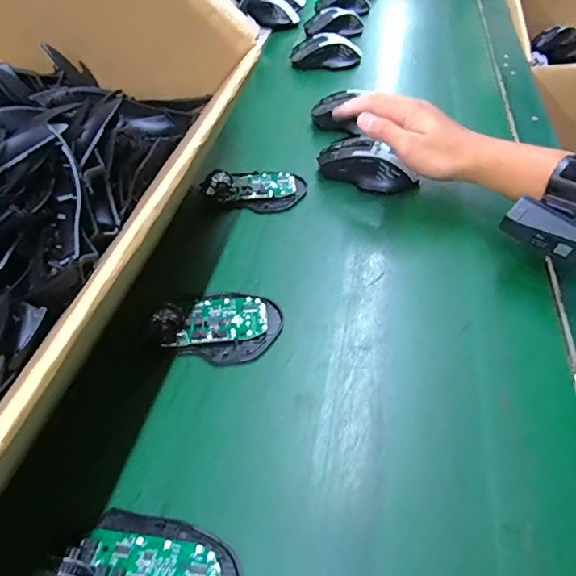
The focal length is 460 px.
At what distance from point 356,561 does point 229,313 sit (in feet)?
0.680

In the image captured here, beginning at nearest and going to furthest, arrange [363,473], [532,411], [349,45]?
[363,473] → [532,411] → [349,45]

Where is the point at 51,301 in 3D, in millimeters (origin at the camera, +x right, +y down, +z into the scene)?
(-157, 9, 306)

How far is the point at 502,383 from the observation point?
1.187ft

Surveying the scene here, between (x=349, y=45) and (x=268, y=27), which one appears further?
(x=268, y=27)

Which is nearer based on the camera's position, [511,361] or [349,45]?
[511,361]

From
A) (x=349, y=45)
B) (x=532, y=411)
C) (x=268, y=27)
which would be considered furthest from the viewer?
(x=268, y=27)

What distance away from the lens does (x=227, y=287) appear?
16.70 inches

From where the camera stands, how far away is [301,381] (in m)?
0.365

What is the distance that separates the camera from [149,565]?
10.52 inches

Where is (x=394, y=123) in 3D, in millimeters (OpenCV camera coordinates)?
(107, -165, 463)

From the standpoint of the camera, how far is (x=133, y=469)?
0.318 metres

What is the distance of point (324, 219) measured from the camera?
1.635 feet

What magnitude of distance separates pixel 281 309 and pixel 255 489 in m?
0.152

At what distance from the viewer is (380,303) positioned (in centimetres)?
41.3

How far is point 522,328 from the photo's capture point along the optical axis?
397 mm

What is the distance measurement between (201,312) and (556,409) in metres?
0.289

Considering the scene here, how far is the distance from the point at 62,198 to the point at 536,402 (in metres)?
0.393

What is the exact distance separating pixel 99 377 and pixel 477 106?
1.204 m

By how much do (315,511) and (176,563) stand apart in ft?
0.294

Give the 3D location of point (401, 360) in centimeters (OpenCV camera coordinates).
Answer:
(9.1, 5.8, 37.1)

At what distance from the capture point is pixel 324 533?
29.1cm
